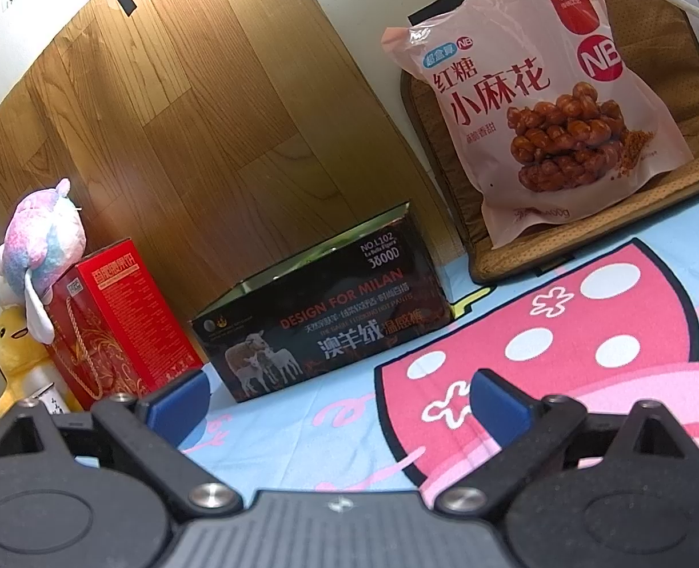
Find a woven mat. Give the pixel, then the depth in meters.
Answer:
(577, 243), 0.288 meters

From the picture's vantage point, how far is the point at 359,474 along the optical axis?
0.213 metres

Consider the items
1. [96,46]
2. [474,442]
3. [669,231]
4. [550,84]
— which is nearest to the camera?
[474,442]

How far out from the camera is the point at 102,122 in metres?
0.467

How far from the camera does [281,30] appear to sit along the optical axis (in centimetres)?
37.0

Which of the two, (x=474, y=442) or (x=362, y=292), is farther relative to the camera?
(x=362, y=292)

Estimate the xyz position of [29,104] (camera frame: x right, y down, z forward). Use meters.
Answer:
(-0.501, -0.280, 0.482)

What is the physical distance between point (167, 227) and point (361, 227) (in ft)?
0.879

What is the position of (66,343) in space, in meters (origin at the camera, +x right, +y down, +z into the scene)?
(-0.370, 0.078, 0.465)

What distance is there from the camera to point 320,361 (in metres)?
0.312

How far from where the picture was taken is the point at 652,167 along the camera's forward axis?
0.907 feet

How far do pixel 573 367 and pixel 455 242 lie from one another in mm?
246

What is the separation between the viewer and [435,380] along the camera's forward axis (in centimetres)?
25.2

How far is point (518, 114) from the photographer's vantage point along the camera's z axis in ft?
0.997

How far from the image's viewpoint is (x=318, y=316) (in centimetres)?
30.0

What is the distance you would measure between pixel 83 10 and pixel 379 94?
17.35 inches

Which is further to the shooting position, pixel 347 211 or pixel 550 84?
pixel 347 211

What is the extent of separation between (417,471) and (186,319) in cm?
43.9
